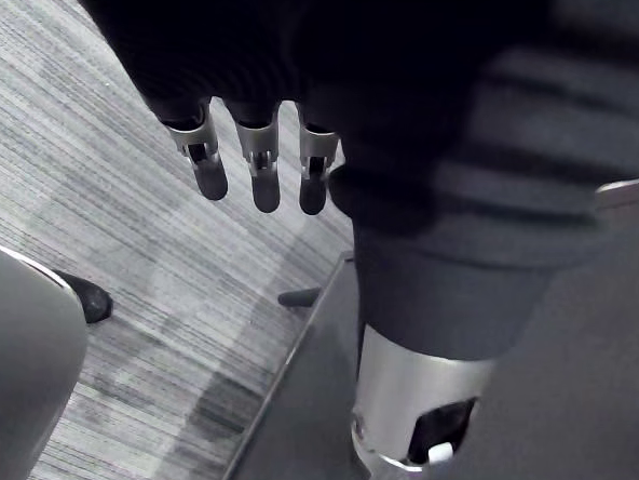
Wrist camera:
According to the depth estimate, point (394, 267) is 60mm from the camera.
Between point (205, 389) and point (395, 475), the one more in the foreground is point (395, 475).
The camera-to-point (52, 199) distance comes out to 506mm.
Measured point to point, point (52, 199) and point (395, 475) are 610mm apart.
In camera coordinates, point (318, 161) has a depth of 155mm.
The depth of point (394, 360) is 67mm.
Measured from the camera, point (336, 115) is 61mm away.
